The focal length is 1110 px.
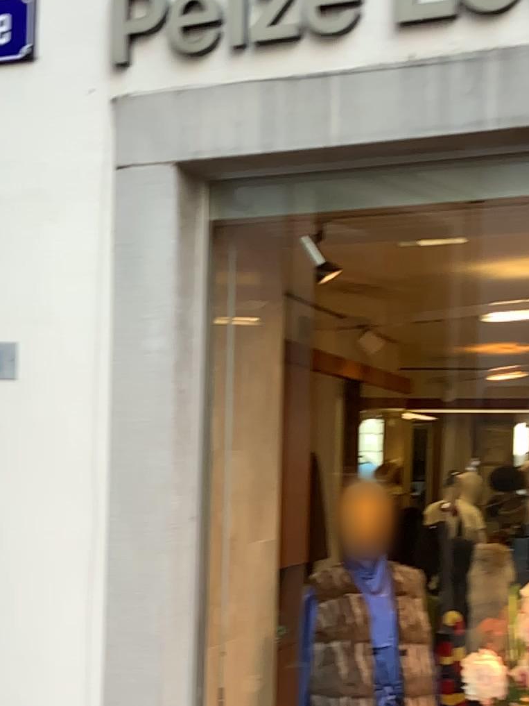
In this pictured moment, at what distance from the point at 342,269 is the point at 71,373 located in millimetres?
1686

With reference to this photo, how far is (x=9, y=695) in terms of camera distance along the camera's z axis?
317 cm

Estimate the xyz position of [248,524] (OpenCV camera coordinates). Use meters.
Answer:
(-0.05, 0.54, 3.47)

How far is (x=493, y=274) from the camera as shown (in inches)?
180

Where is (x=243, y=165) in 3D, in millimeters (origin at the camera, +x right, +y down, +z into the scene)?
(-56, -508, 3095)

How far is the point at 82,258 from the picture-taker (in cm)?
321

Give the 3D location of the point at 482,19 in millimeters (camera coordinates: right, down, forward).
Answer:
(525, -795, 2725)

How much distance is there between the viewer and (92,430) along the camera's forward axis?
3.14 m

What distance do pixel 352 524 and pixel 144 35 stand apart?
1581 millimetres

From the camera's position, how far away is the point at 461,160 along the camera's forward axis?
9.48 ft

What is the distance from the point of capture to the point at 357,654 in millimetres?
3375

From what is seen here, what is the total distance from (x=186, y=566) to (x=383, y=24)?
61.5 inches

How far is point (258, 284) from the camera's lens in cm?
368

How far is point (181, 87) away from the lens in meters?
3.09

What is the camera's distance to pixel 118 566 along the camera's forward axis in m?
3.04
